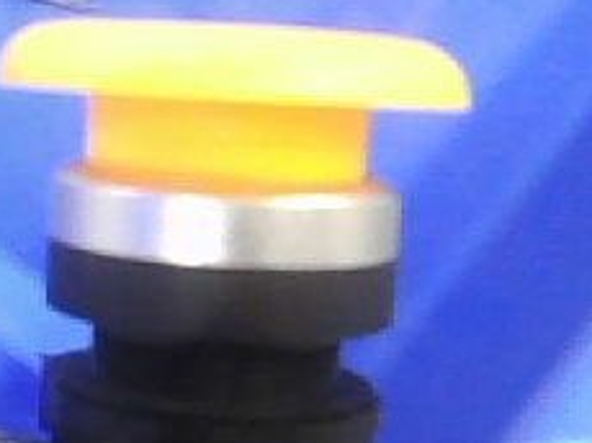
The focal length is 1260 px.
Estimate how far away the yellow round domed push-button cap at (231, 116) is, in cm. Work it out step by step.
Actual size ≈ 1.3 cm
Edge pixels: (230, 192), (234, 25)
Size in the image = √((234 - 230)² + (192 - 25)²) = 167 px
Distance from the camera = focal length × actual size / size in the image = 1260 × 1.3 / 167 = 9.8 cm
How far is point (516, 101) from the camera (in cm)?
47.9
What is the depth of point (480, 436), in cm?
42.5
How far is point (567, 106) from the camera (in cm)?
47.9
